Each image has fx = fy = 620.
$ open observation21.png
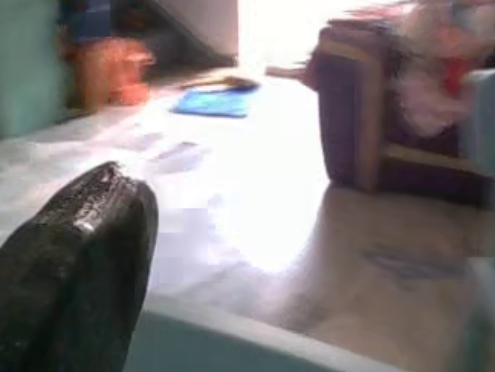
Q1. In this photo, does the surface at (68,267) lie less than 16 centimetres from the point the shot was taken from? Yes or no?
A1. yes

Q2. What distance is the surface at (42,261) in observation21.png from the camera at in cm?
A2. 7.2 centimetres

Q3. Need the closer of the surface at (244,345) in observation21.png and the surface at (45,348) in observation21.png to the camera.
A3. the surface at (45,348) in observation21.png

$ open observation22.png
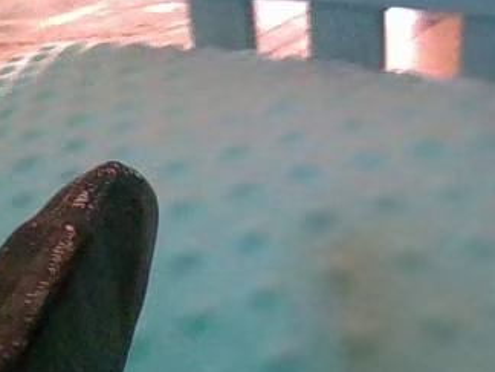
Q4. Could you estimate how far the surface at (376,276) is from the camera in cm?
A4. 15.3 centimetres

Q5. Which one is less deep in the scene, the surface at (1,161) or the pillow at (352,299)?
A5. the pillow at (352,299)

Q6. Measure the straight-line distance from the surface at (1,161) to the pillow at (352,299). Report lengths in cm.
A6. 15.5 centimetres

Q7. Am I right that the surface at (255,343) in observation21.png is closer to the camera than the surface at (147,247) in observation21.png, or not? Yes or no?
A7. no

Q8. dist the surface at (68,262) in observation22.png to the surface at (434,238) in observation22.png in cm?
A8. 11.0 centimetres

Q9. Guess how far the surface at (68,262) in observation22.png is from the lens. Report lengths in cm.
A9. 7.3 centimetres

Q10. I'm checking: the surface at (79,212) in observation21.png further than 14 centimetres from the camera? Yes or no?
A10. no

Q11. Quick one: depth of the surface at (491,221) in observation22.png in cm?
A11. 15.8 centimetres

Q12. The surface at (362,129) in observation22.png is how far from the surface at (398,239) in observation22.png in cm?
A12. 5.3 centimetres

